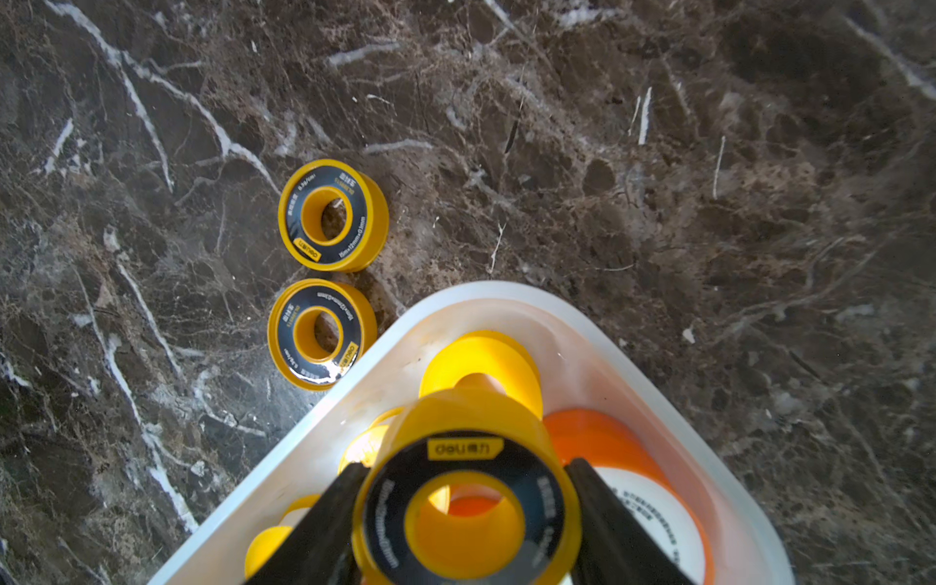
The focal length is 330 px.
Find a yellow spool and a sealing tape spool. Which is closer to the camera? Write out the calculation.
Yellow spool: at (482, 352), depth ~ 15.1 cm
Sealing tape spool: at (326, 181), depth ~ 17.1 cm
Depths: 15.1 < 17.1
Answer: yellow spool
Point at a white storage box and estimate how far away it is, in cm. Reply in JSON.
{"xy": [453, 313], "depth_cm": 12.4}
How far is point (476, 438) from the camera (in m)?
0.075
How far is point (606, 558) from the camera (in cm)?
6.6
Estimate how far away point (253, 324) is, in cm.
20.1
